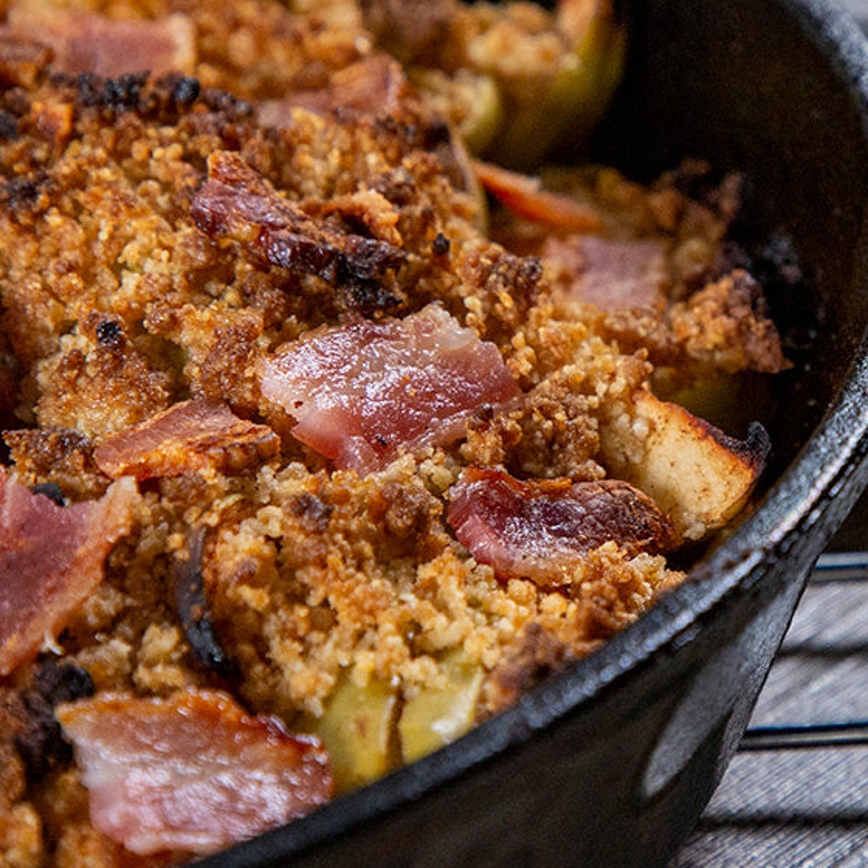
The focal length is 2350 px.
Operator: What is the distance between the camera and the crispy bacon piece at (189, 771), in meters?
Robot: 0.297 meters
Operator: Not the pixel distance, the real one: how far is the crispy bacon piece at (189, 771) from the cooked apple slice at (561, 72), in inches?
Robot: 6.1 inches
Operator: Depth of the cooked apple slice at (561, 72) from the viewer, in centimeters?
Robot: 40.4 centimeters
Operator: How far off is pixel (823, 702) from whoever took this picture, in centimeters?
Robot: 39.8 centimeters
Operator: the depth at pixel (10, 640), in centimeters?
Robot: 30.6 centimeters
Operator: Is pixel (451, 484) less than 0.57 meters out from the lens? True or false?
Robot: True
